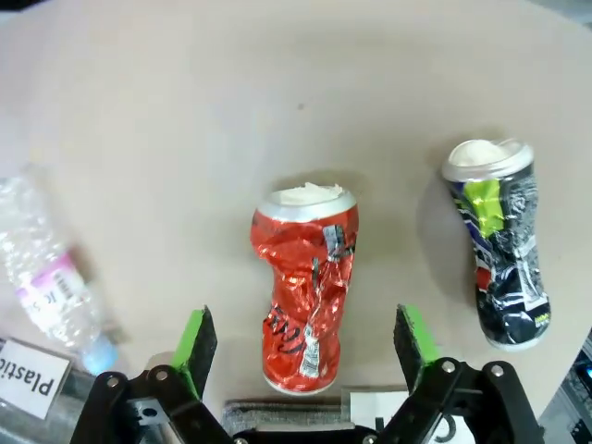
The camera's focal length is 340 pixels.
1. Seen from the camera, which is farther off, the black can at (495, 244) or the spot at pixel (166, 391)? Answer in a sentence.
Between the black can at (495, 244) and the spot at pixel (166, 391), the object deeper in the scene is the black can at (495, 244).
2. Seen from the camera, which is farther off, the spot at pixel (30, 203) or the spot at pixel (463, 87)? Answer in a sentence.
Between the spot at pixel (30, 203) and the spot at pixel (463, 87), the object deeper in the scene is the spot at pixel (30, 203).
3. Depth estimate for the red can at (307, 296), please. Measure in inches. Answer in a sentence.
The distance from the camera to the red can at (307, 296) comes out to 7.1 inches.
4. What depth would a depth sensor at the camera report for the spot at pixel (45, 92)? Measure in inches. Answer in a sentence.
The estimated depth of the spot at pixel (45, 92) from the camera is 7.2 inches.
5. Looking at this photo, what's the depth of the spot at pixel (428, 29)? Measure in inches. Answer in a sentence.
From where the picture was taken, the spot at pixel (428, 29) is about 6.4 inches away.
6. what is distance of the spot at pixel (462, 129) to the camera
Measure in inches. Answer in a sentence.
Along the camera's viewing axis, the spot at pixel (462, 129) is 7.2 inches out.
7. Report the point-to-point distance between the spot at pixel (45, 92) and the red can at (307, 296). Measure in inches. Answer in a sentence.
Between the spot at pixel (45, 92) and the red can at (307, 296), the distance is 9.3 inches.
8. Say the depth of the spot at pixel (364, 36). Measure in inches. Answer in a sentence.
The spot at pixel (364, 36) sits 6.6 inches from the camera.
